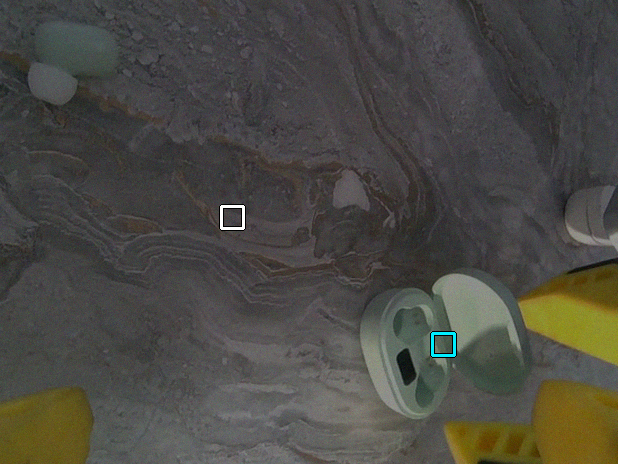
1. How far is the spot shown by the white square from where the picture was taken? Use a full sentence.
The spot shown by the white square lies at roughly 163 millimetres from the camera.
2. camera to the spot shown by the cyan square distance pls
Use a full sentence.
The spot shown by the cyan square appears at a camera distance of 205 millimetres.
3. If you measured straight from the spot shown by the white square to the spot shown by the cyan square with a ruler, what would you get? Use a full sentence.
Taking depth into account, the spot shown by the white square and the spot shown by the cyan square are 115 millimetres apart.
